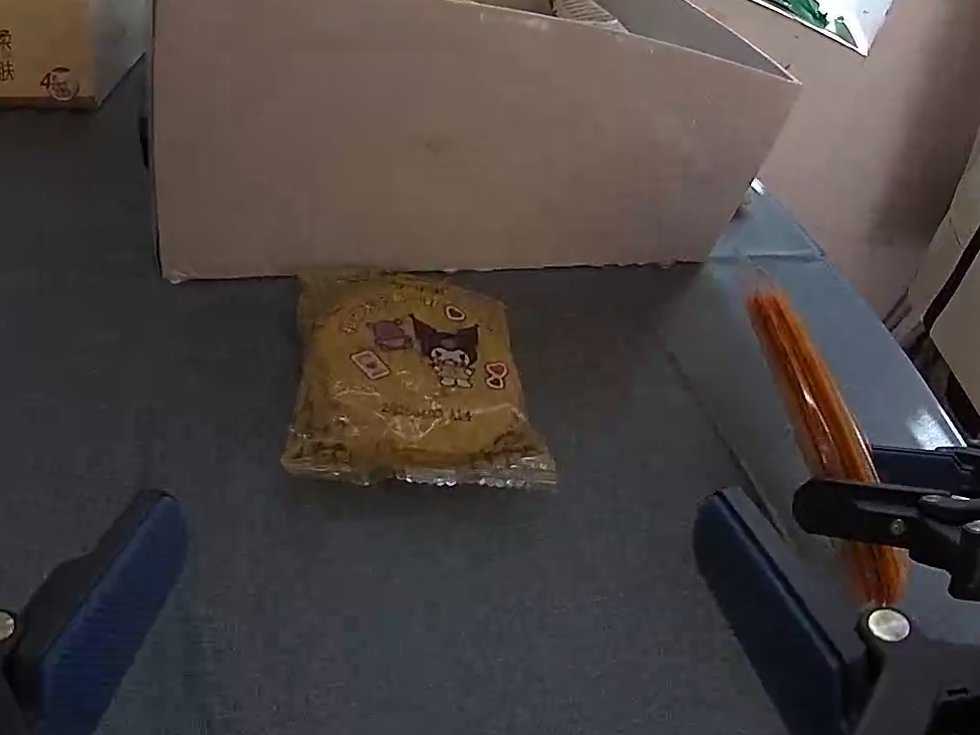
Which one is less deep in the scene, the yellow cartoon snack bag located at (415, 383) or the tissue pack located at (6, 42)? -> the yellow cartoon snack bag
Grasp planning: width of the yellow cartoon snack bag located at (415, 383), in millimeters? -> 76 millimeters
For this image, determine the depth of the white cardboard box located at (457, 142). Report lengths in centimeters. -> 21.5 centimeters
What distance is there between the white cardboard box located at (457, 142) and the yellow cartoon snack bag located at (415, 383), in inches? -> 3.4 inches
